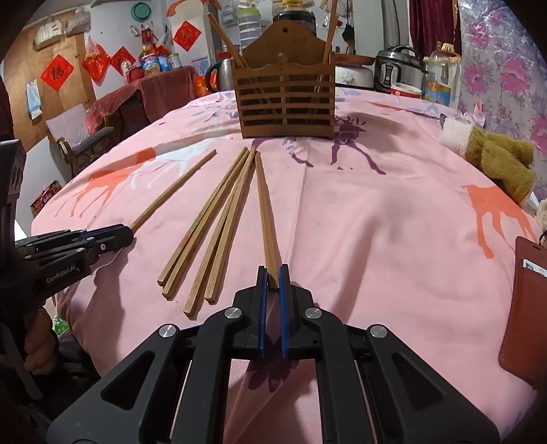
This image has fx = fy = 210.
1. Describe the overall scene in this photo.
A black gripper reaches over a table with a pink cover, where several thin wooden sticks lie in front of a brown basket. Kitchen items such as a rice cooker and a bottle stand toward the back. Behind the table is a cluttered room with red diamond-shaped decorations and a flowered curtain.
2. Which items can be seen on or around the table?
Wooden sticks, a brown woven basket, a rice cooker, a bottle, a rolled-up towel, a brown phone-like case and a black gripper are in view.
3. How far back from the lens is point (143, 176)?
266 mm.
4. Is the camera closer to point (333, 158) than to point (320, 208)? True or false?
False.
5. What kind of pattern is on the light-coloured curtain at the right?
Pink and purple flowers
